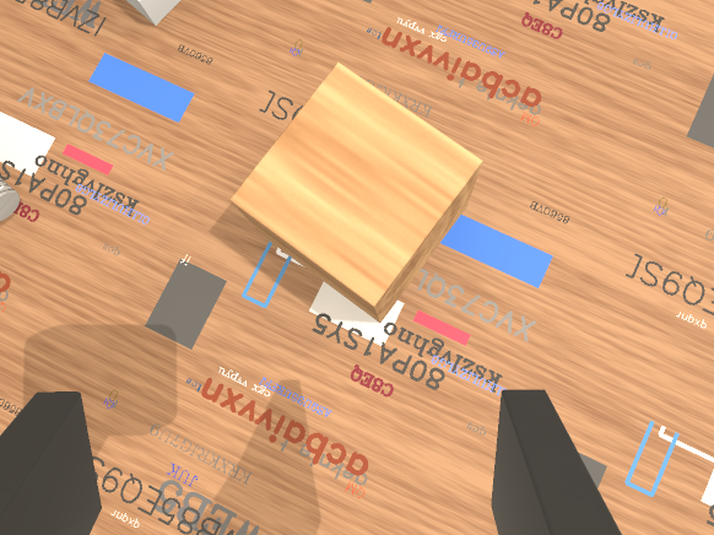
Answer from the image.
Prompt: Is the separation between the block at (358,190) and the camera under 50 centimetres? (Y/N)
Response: Y

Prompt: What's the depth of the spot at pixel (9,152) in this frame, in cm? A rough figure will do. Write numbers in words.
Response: thirty centimetres

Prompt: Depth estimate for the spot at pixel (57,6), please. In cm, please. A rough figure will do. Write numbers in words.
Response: thirty-one centimetres

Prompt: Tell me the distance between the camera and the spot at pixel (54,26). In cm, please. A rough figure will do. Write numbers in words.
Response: thirty centimetres

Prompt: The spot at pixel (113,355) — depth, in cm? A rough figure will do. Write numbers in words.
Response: twenty-eight centimetres

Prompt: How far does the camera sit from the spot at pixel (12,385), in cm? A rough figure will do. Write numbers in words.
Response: twenty-eight centimetres

